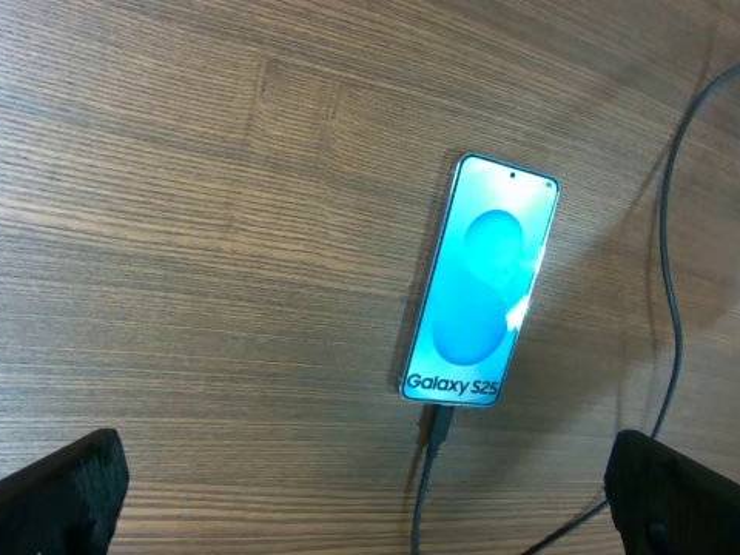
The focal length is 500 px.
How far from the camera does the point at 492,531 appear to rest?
35.3 cm

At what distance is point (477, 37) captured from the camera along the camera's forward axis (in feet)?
0.87

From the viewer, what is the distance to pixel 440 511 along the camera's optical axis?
0.33m

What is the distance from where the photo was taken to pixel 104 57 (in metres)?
0.21

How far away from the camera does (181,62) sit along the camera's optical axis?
221 mm

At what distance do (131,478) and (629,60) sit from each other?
0.37m

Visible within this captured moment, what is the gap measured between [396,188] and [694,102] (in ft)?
0.72

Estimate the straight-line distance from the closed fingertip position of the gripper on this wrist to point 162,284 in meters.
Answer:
0.18

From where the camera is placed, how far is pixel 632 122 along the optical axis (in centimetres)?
31.4

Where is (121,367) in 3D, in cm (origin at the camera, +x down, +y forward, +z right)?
(4.4, 24.0, -12.0)

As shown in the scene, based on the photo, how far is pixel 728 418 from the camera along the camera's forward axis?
0.42 metres

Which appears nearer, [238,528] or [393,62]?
[393,62]

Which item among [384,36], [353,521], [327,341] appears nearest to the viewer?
[384,36]

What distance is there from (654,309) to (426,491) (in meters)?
0.21

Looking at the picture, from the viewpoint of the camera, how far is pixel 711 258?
367 millimetres

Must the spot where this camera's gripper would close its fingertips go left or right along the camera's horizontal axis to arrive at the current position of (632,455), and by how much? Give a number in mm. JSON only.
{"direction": "right", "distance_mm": 47}

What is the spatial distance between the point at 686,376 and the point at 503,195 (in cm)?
23.9

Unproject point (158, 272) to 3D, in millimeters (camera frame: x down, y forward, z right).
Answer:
(-3, 237, -100)

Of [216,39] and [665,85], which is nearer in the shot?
[216,39]

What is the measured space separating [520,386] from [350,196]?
0.17 metres

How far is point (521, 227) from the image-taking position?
291 millimetres

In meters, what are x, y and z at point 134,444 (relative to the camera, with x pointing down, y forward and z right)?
(0.084, 0.251, -0.119)

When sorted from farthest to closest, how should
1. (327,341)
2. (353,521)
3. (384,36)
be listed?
1. (353,521)
2. (327,341)
3. (384,36)

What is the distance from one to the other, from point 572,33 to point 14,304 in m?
0.32

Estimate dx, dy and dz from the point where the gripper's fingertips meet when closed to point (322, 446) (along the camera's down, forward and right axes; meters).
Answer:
(0.064, 0.194, -0.027)

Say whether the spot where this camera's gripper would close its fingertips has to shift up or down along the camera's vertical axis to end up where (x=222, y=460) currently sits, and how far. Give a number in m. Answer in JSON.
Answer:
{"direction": "down", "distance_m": 0.065}
